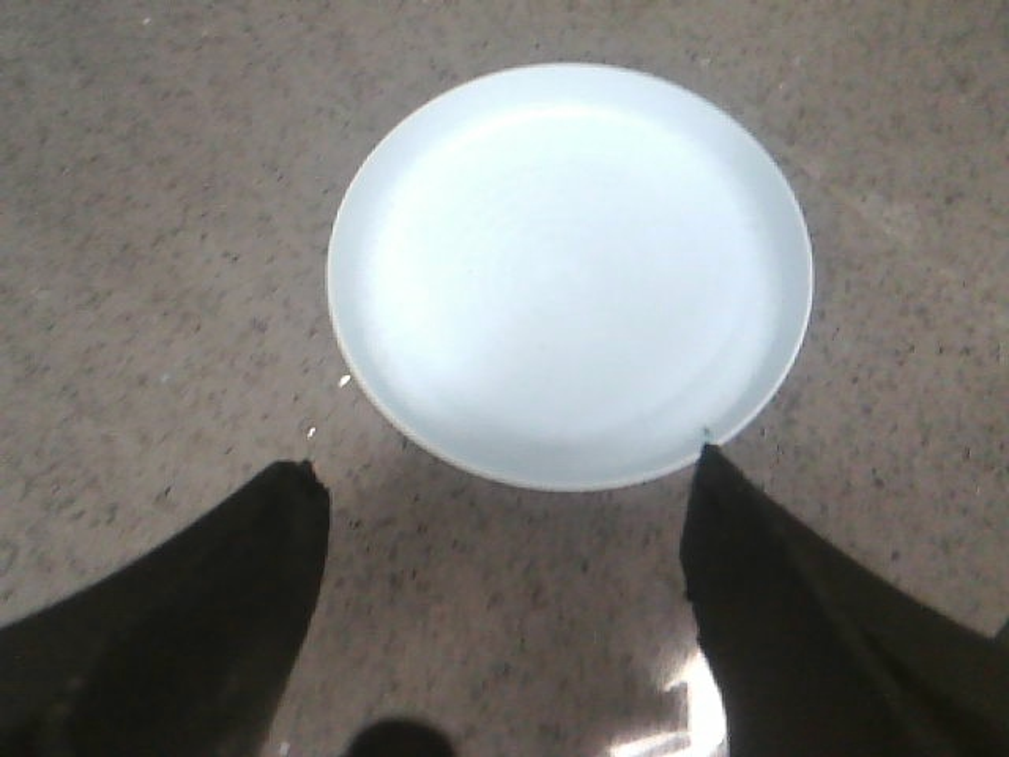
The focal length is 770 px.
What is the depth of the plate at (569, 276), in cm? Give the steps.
Physical size ≈ 18.1 cm
Edges: (328, 276), (811, 276)
Apparent size = 811 - 328 = 483 px
Depth = focal length × physical size / apparent size = 770 × 18.1 / 483 = 28.9 cm
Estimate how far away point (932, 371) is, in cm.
29.1
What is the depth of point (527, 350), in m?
0.30
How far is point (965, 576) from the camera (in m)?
0.27
